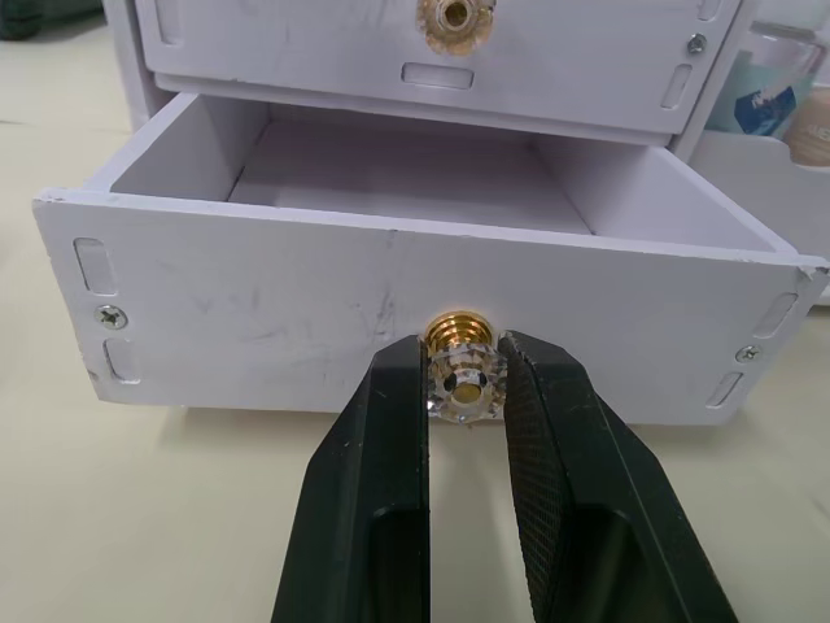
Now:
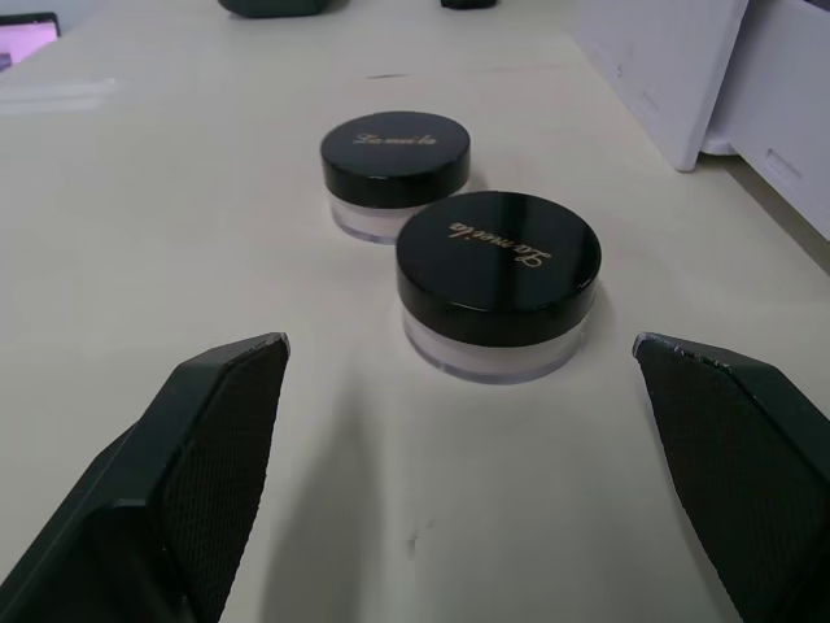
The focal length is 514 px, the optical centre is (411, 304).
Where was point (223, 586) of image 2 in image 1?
on the gripper
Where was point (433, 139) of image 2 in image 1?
out of view
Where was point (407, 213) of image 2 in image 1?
out of view
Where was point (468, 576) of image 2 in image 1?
out of view
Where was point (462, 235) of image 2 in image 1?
out of view
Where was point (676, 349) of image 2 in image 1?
on the gripper
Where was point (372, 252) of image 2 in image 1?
out of view
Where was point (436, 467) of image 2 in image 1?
out of view
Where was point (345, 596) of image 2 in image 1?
out of view
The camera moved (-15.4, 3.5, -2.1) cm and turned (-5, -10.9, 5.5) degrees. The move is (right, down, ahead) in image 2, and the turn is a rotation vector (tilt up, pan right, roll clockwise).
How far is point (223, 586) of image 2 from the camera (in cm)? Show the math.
Match in image 1: it moves with the camera, so can't triangulate
Estimated depth ≈ 7.0 cm
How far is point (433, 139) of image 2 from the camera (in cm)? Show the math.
Match in image 1: out of view, so can't triangulate
Estimated depth ≈ 18.3 cm
